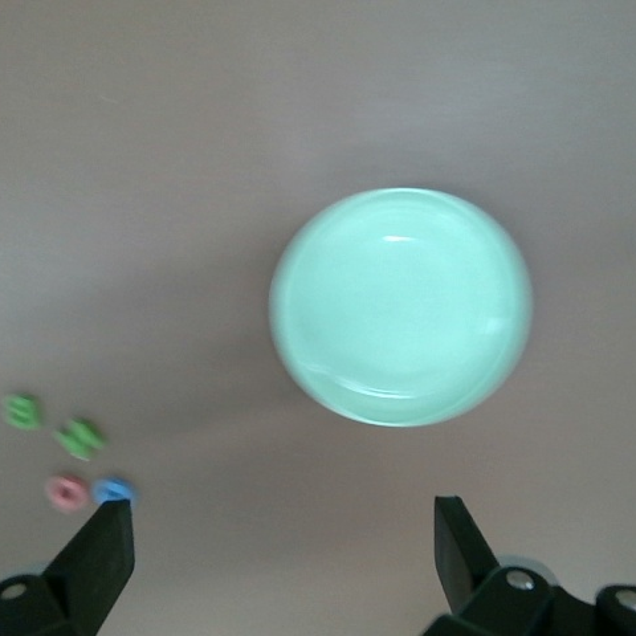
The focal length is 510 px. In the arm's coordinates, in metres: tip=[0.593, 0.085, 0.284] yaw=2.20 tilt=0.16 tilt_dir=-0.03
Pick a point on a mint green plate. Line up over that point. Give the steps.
Mint green plate: pixel (400, 298)
Spot straight below the gripper: (333, 311)
Offset right in the picture ≈ 0.056 m
Offset up in the picture ≈ 0.011 m
Picture right, in the arm's axes = (cos(yaw), sin(yaw)) = (cos(2.20), sin(2.20)) = (-0.589, 0.808)
Picture up, in the arm's axes = (-sin(yaw), cos(yaw)) = (-0.808, -0.589)
Move = offset right × picture right + offset up × picture up = 0.056 × (-0.589, 0.808) + 0.011 × (-0.808, -0.589) = (-0.042, 0.039) m
Target = tip + move = (0.593, 0.085) + (-0.042, 0.039) = (0.551, 0.124) m
Distance to move = √((-0.042)² + 0.039²) = 0.057 m
Already lined up (within 0.02 m)? 0.057 ≥ 0.02, so no
